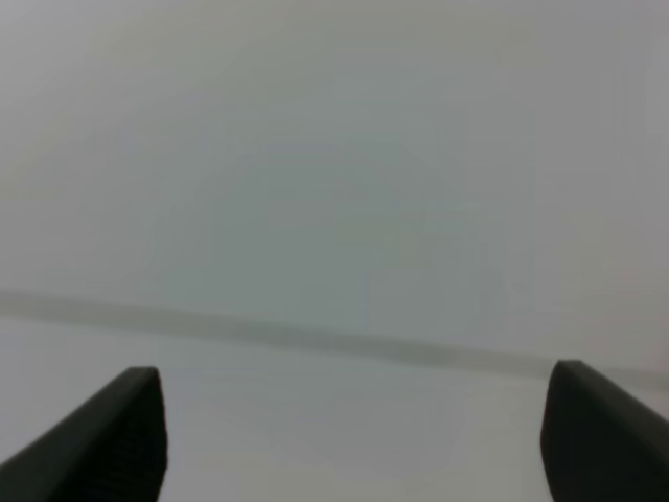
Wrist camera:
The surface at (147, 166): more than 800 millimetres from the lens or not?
No

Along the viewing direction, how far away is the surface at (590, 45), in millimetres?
Approximately 409 millimetres.

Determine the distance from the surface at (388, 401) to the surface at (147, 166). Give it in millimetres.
Estimated: 225 millimetres.

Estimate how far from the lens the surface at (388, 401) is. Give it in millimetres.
428 millimetres from the camera.

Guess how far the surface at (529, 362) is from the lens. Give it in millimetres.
It's 422 millimetres away.

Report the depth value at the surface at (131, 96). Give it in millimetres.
I'd estimate 426 millimetres.

